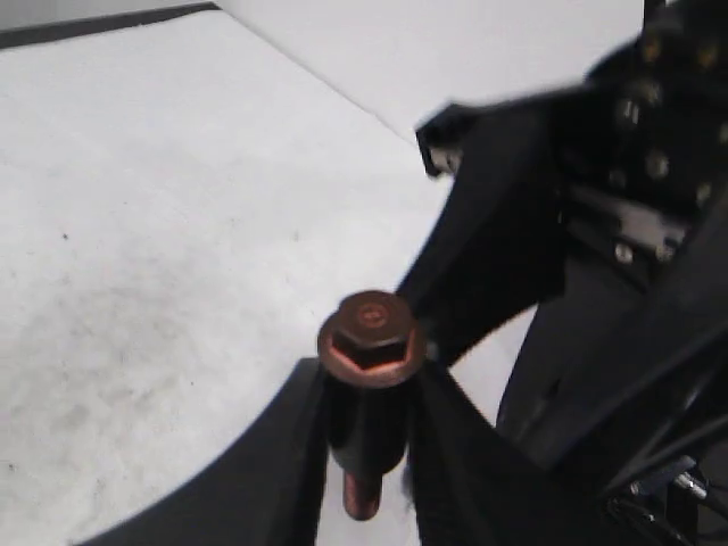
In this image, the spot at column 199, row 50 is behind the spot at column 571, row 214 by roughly 570 millimeters.
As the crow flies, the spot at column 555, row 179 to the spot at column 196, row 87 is 605 millimeters.
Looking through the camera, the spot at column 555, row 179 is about 145 millimeters away.
